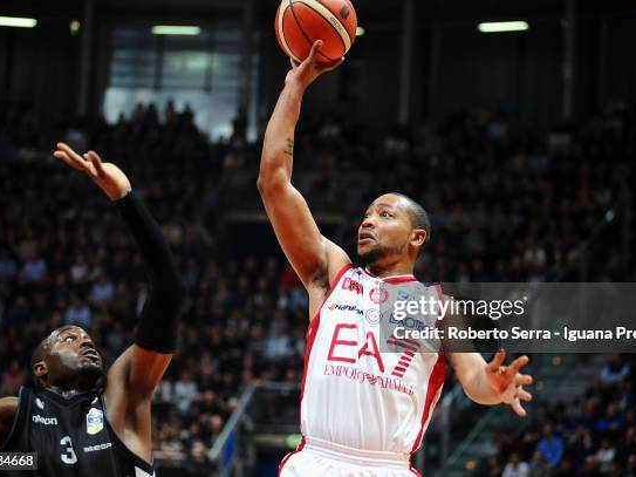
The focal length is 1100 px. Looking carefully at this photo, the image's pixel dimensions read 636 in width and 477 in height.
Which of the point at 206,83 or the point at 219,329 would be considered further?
the point at 206,83

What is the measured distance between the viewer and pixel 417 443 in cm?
515

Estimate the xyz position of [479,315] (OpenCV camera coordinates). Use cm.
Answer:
(102, 49, 694)

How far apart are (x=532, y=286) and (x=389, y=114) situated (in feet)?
61.9

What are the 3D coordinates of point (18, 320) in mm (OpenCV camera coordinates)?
(-5650, 1545, 20657)

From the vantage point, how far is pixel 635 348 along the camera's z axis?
48.7ft

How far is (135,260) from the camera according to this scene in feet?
72.2

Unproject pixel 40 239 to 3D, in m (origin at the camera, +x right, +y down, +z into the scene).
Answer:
(-5.94, 0.03, 23.45)

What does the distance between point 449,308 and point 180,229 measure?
722 inches

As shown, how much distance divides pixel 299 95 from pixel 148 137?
23049 mm

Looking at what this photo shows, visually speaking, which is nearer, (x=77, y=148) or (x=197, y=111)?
(x=77, y=148)

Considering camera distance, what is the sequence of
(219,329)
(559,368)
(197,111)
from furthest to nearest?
(197,111) → (219,329) → (559,368)

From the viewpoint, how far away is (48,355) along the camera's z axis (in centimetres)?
502

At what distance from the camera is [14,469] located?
468 cm

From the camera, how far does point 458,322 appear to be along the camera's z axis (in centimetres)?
528

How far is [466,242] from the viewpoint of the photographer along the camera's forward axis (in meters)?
20.7

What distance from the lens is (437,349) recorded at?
17.2 feet

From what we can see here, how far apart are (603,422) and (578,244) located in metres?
4.67

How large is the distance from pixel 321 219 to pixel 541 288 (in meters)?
10.3

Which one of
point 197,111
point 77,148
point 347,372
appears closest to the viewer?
point 347,372

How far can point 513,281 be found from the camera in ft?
60.8

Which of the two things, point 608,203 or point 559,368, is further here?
point 608,203

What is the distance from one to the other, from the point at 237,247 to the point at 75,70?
11.0 m
